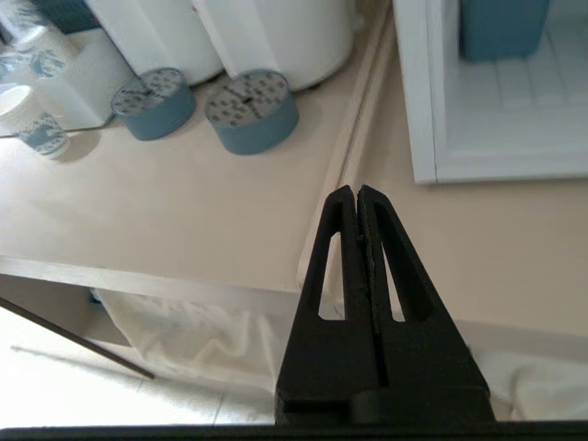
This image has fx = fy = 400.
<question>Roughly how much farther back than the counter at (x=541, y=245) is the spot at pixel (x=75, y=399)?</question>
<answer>I'd say 1.108 meters.</answer>
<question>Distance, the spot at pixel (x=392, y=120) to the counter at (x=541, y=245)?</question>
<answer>About 0.232 meters.</answer>
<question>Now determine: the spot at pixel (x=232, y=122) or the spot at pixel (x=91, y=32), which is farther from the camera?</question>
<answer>It would be the spot at pixel (x=91, y=32).</answer>
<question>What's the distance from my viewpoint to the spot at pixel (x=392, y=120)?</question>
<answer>Its depth is about 0.490 meters.</answer>
